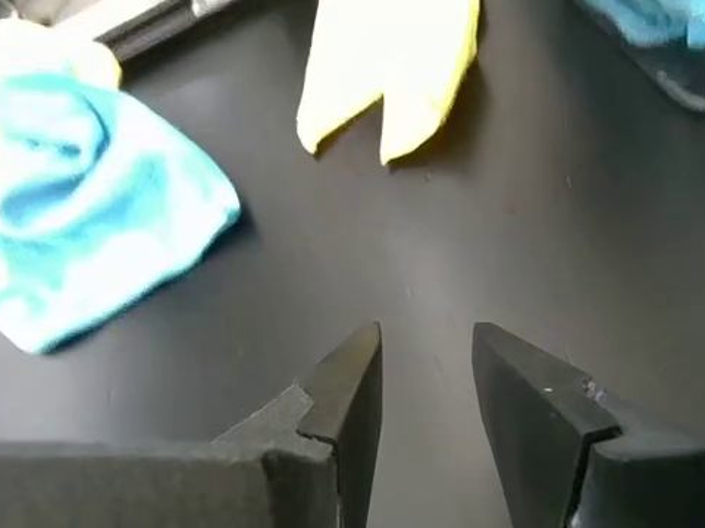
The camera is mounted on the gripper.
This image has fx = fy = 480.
> Which sits further from the lens, the surface at <77, 288> or the surface at <683, 294>? Return JSON.
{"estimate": "surface at <77, 288>"}
> If you measured from the camera, would the blue cloth at <93, 220> or the surface at <438, 151> be closer? Return JSON.
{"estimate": "surface at <438, 151>"}
> From where the camera is, is the surface at <46, 106> the more distant one compared to the surface at <699, 349>? Return JSON.
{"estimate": true}
> I want to know how far the surface at <38, 160> is from the camera. (in centimeters) Return JSON.
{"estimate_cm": 31.0}
